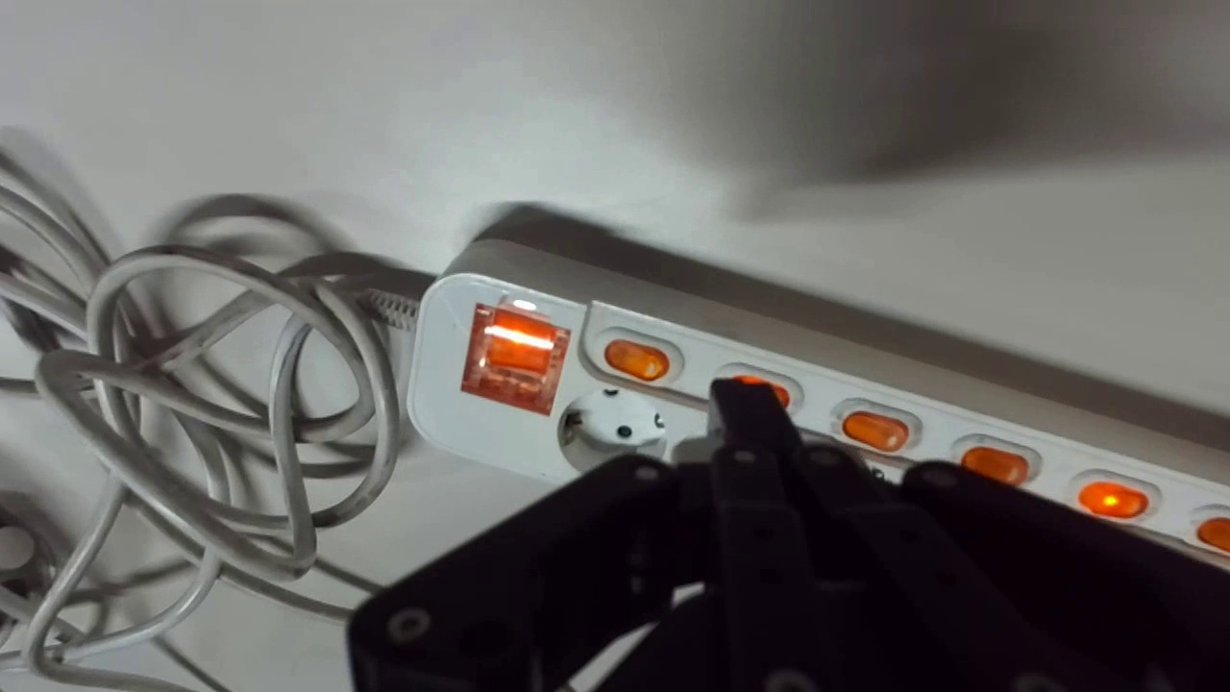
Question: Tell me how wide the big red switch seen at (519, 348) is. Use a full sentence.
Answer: The big red switch seen at (519, 348) has a width of 3.2 centimetres.

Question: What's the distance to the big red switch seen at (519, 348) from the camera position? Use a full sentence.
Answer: The big red switch seen at (519, 348) has a depth from the camera of 23.9 centimetres.

